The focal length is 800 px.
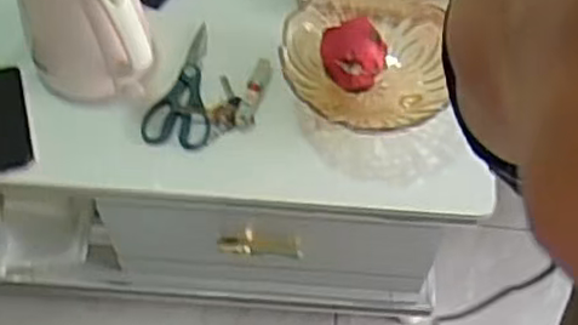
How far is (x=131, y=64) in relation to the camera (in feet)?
3.23

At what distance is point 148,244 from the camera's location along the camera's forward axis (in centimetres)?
125.2

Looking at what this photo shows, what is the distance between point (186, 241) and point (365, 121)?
1.254 ft

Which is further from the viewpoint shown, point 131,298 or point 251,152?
point 131,298

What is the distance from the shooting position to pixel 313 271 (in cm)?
128.5

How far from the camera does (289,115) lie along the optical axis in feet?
3.51

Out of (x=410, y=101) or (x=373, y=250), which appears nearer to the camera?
(x=410, y=101)

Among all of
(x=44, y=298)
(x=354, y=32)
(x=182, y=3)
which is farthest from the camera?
(x=44, y=298)

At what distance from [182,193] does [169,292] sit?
0.38m

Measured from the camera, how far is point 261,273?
1295 mm

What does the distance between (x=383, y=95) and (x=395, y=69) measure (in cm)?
3.8

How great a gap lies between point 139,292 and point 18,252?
205mm

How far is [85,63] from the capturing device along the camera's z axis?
1.01 m

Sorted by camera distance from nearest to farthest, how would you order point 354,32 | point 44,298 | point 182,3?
point 354,32, point 182,3, point 44,298

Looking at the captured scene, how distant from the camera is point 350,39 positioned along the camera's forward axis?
1003mm

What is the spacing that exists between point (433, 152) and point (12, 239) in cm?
67.0

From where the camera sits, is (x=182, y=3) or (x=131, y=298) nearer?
(x=182, y=3)

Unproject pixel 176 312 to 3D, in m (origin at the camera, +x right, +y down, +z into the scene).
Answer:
(-0.195, 0.262, 1.405)

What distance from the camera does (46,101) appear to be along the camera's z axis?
1.04 meters

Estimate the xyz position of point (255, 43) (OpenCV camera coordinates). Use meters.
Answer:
(-0.047, -0.170, 1.173)

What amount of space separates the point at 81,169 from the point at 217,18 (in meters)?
0.30

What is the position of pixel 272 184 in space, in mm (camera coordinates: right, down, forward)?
(-20, 29, 1012)

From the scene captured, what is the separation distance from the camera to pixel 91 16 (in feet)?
3.12
